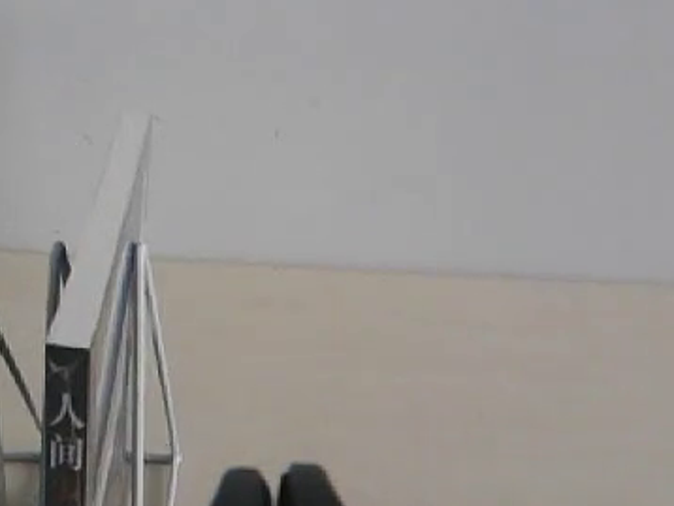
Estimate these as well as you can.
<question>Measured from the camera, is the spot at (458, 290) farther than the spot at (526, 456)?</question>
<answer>Yes</answer>
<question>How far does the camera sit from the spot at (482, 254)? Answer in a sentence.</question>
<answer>It's roughly 0.662 metres from the lens.</answer>
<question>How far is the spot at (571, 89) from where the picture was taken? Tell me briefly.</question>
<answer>0.596 metres, roughly.</answer>
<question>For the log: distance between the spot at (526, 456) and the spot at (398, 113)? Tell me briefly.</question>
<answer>Straight line: 0.231 metres.</answer>
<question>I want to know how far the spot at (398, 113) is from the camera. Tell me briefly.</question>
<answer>0.605 metres from the camera.</answer>
